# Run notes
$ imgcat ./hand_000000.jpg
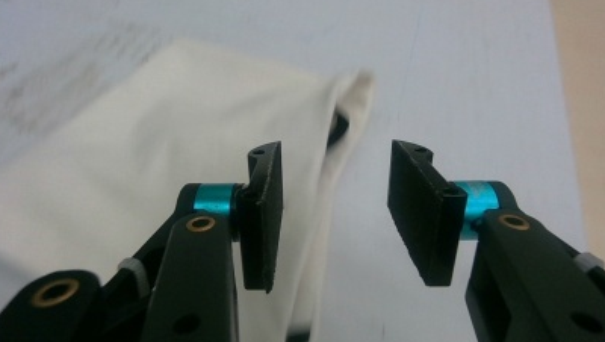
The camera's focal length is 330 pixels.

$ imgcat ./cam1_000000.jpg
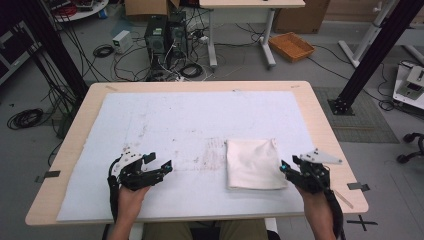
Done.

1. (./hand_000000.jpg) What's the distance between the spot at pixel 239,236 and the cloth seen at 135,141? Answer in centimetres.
16.5 centimeters
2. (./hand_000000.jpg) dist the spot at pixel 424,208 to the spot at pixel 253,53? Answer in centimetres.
22.4 centimeters
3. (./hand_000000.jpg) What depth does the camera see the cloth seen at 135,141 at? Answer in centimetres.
21.2 centimeters
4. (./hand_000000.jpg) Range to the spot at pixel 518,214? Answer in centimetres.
7.5 centimeters
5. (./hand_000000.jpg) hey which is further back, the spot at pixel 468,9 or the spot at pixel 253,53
the spot at pixel 468,9
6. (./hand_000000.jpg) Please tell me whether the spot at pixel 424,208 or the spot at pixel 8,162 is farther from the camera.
the spot at pixel 8,162
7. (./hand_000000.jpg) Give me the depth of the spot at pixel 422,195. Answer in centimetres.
8.7 centimeters
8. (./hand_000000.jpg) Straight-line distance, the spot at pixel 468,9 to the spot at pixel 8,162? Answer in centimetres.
39.6 centimeters
